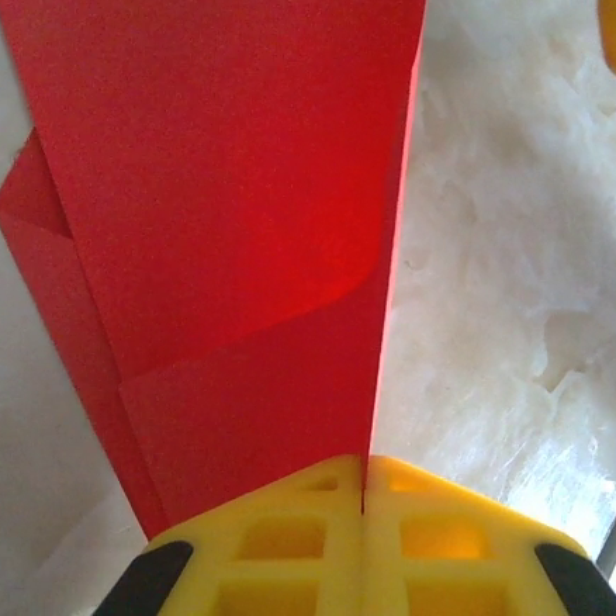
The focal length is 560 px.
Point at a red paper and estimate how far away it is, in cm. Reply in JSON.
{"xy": [218, 89], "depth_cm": 12.5}
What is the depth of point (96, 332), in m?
0.10
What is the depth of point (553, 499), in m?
0.19
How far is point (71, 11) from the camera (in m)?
0.11
